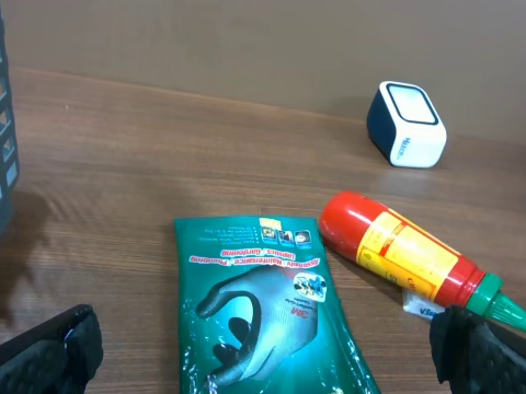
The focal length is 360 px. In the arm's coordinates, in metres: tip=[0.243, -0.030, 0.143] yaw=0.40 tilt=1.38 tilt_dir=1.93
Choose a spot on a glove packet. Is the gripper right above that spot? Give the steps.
Glove packet: at (266, 343)
Going straight down, the gripper lands: below the picture
Offset right in the picture ~ 0.026 m
Offset up in the picture ~ 0.079 m
Picture right, in the arm's axes = (cos(yaw), sin(yaw)) = (cos(0.40), sin(0.40)) = (0.921, 0.389)
Picture up, in the arm's axes = (-sin(yaw), cos(yaw)) = (-0.389, 0.921)
Move = offset right * picture right + offset up * picture up = 0.026 * (0.921, 0.389) + 0.079 * (-0.389, 0.921) = (-0.007, 0.083) m
New position = tip + move = (0.243, -0.030) + (-0.007, 0.083) = (0.236, 0.053) m
Distance to move = sqrt((-0.007)**2 + 0.083**2) = 0.083 m
Lined up (within 0.02 m)? 0.083 >= 0.02, so no
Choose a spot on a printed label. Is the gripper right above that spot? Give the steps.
Printed label: at (400, 253)
Going straight down, the gripper lands: below the picture
Offset right in the picture ~ 0.131 m
Offset up in the picture ~ 0.154 m
Picture right, in the arm's axes = (cos(yaw), sin(yaw)) = (cos(0.40), sin(0.40)) = (0.921, 0.389)
Picture up, in the arm's axes = (-sin(yaw), cos(yaw)) = (-0.389, 0.921)
Move = offset right * picture right + offset up * picture up = 0.131 * (0.921, 0.389) + 0.154 * (-0.389, 0.921) = (0.061, 0.193) m
New position = tip + move = (0.243, -0.030) + (0.061, 0.193) = (0.304, 0.163) m
Distance to move = sqrt(0.061**2 + 0.193**2) = 0.202 m
Lined up (within 0.02 m)? 0.202 >= 0.02, so no
